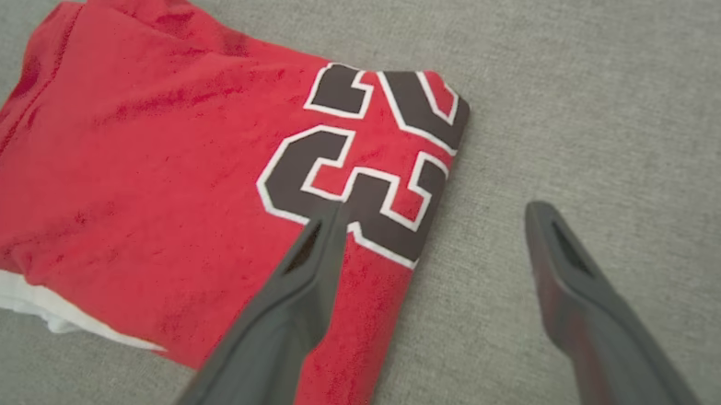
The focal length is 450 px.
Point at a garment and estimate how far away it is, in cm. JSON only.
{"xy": [145, 174], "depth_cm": 18.3}
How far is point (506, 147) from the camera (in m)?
0.21
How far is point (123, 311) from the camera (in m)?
0.17
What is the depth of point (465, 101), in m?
0.20
